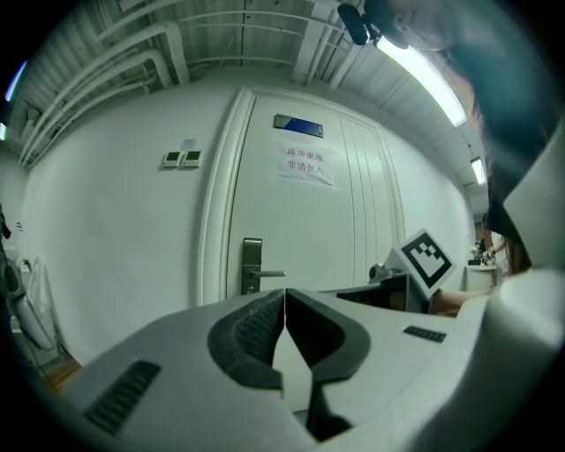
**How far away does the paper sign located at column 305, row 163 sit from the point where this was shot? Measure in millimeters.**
It's roughly 606 mm from the lens.

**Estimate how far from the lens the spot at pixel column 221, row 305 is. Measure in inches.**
Around 2.8 in.

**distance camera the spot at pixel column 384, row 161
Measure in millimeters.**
742 mm or so.

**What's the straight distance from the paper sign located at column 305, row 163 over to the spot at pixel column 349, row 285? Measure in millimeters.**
Close to 620 mm.

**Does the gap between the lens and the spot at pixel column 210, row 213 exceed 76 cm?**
no

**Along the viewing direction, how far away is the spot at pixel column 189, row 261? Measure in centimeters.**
Somewhere near 44.5 cm.

